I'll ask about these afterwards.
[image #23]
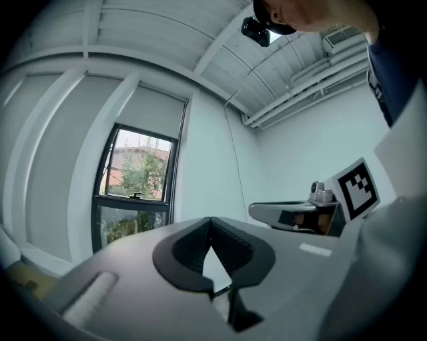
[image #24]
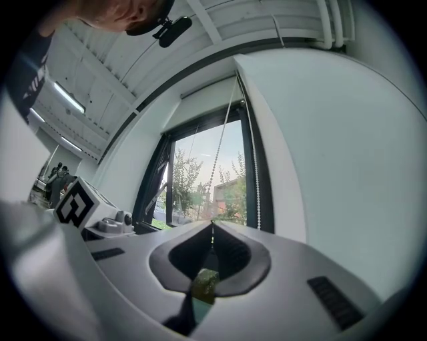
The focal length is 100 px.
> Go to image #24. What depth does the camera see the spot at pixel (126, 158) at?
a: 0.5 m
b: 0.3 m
a
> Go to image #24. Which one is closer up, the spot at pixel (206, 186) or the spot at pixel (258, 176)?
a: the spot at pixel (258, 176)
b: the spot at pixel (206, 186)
a
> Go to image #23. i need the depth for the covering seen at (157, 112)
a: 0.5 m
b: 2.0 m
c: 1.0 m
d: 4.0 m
c
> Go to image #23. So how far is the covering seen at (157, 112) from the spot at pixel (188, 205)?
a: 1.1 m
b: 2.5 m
a
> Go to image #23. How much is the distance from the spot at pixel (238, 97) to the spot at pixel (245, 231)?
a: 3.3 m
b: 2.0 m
b
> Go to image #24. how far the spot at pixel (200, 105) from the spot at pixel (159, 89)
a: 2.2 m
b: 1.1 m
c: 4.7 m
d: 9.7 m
b
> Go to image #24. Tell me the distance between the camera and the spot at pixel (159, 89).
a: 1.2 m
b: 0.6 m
a
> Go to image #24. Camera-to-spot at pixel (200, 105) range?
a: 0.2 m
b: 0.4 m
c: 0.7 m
c
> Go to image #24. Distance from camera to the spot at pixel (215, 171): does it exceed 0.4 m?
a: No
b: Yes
b
